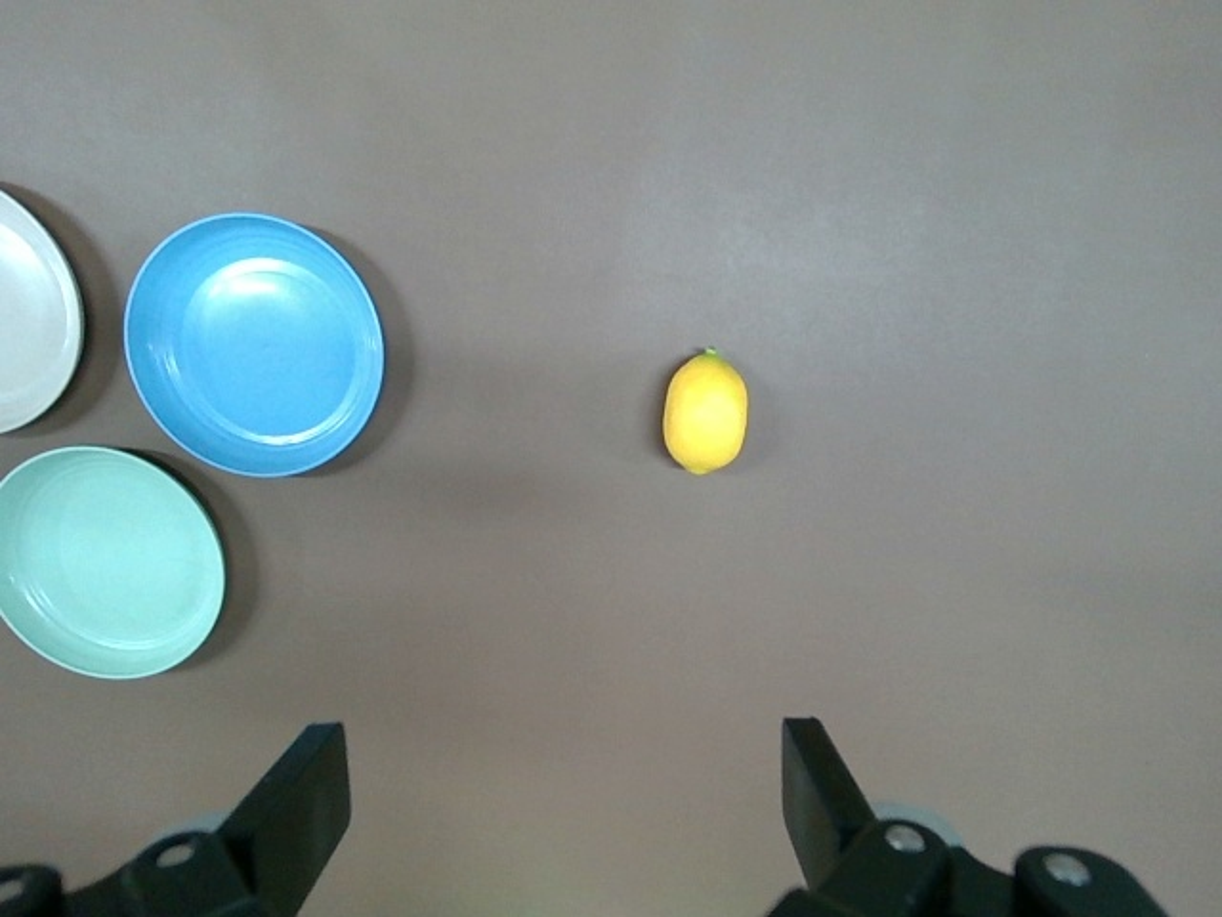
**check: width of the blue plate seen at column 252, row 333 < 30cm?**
yes

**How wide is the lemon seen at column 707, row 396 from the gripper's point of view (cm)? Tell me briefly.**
The physical width of the lemon seen at column 707, row 396 comes out to 6cm.

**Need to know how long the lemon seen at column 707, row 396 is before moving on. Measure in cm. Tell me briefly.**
Measured along its longest side, the lemon seen at column 707, row 396 is about 9cm.

